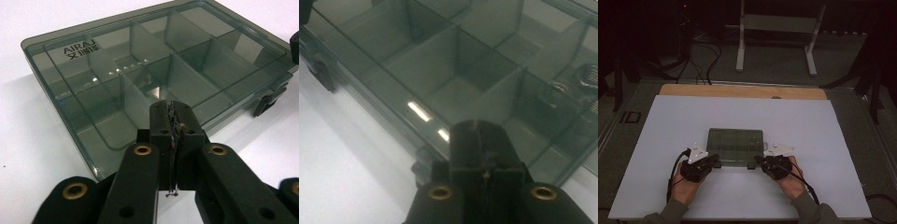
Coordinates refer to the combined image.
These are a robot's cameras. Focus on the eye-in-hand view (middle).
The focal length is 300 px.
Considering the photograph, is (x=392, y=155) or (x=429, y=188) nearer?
(x=429, y=188)

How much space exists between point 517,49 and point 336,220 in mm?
160

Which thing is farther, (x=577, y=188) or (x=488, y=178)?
(x=577, y=188)

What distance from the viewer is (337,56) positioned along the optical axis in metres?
0.158

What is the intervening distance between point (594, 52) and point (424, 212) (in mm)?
172

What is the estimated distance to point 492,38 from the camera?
21.0 centimetres

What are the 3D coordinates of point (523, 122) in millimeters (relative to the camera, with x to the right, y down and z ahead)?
(45, 7, 177)

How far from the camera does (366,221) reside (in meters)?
0.147

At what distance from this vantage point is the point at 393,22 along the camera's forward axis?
0.660 feet

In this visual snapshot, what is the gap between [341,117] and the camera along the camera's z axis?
188mm

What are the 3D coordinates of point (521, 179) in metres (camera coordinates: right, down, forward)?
(0.019, 0.018, 0.078)

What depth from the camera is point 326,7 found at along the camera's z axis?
8.35 inches

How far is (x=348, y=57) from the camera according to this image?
0.512ft

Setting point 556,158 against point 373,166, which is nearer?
point 556,158

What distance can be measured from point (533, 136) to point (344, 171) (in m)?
0.110

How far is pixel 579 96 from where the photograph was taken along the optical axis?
0.596 ft

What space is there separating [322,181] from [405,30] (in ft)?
0.381
